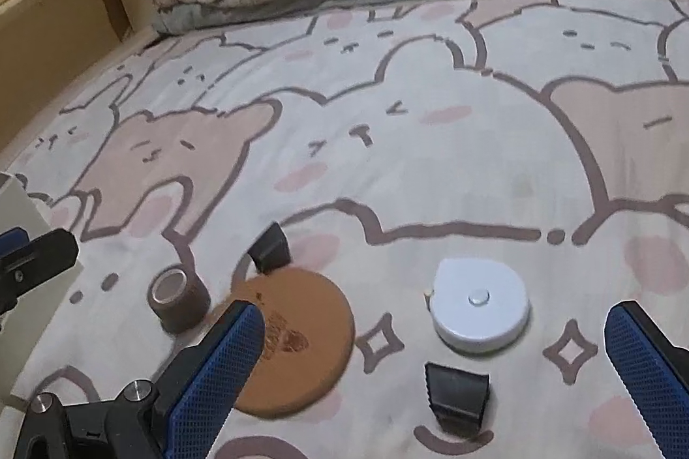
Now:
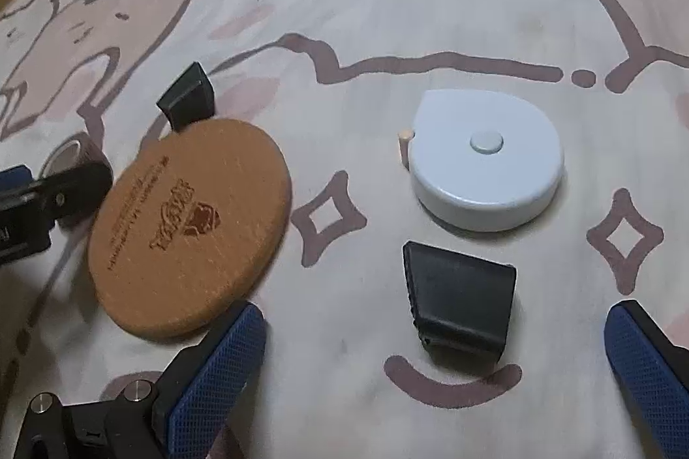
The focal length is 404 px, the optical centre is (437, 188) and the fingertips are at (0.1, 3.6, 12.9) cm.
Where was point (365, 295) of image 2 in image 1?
[402, 390]
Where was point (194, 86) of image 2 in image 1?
[276, 243]
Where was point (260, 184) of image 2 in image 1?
[332, 319]
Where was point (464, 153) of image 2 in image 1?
[464, 305]
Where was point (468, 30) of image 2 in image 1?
[475, 198]
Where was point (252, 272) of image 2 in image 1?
[332, 376]
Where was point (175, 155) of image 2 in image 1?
[266, 293]
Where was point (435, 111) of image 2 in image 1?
[447, 276]
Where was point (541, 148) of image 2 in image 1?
[514, 300]
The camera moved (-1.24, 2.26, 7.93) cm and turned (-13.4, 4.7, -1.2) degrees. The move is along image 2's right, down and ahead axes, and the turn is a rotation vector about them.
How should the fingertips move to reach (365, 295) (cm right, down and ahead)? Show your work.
Same point in image 1: (402, 390)
Lens distortion: too large to triangulate
Depth: about 11.5 cm
Right of the camera = (x - centre x) * depth / focal length = (365 - 437) * 11.5 / 404 = -2.0 cm
Down from the camera = (y - centre y) * depth / focal length = (295 - 188) * 11.5 / 404 = 3.0 cm
From the fingertips = (right, down, depth) - fingertips = (-2.0, 3.0, 11.5) - (0.1, 3.6, 12.9) = (-2.1, -0.6, -1.4) cm
Between the fingers? maybe
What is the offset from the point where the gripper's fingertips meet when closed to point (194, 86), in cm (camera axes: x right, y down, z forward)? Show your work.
Same point in image 1: (276, 243)
Lens distortion: too large to triangulate
Depth: about 15.5 cm
Right of the camera: about -11.1 cm
Down from the camera: about -4.6 cm
From the fingertips = (right, down, depth) - fingertips = (-11.1, -4.6, 15.5) - (0.1, 3.6, 12.9) = (-11.2, -8.2, 2.6) cm
Between the fingers? no
